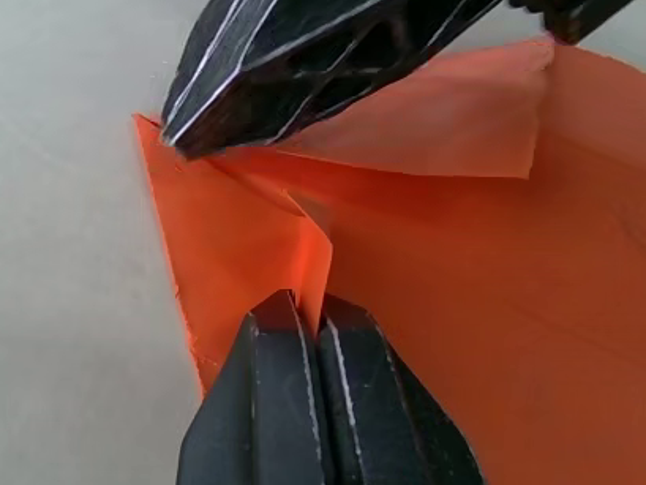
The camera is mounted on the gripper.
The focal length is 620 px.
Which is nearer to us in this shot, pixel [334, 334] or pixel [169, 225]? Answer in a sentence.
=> Depth-wise, of pixel [334, 334] and pixel [169, 225], the nearer is pixel [334, 334].
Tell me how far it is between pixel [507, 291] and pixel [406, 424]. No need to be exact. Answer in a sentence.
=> The distance from pixel [507, 291] to pixel [406, 424] is 6 centimeters.
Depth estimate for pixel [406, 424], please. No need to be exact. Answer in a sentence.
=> Along the camera's viewing axis, pixel [406, 424] is 7 centimeters out.
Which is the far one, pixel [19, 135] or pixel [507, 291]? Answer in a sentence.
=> Checking pixel [19, 135] against pixel [507, 291], the farther from the camera turns out to be pixel [19, 135].
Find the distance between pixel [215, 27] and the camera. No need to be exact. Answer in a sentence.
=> The z-distance from the camera to pixel [215, 27] is 10 centimeters.
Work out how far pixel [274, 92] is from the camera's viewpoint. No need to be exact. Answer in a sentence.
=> The z-distance from the camera to pixel [274, 92] is 10 centimeters.
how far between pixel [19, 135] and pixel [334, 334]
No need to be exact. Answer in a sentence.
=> The real-world distance between pixel [19, 135] and pixel [334, 334] is approximately 10 centimeters.
